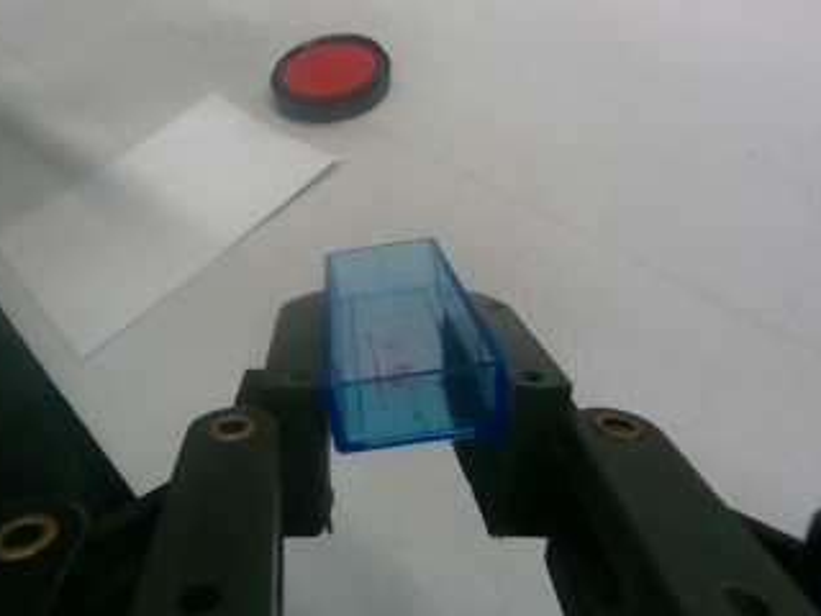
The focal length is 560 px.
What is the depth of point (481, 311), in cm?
9.7
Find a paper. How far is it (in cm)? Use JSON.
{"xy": [116, 242], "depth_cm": 27.4}
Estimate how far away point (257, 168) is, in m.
0.293
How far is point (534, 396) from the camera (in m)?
0.073
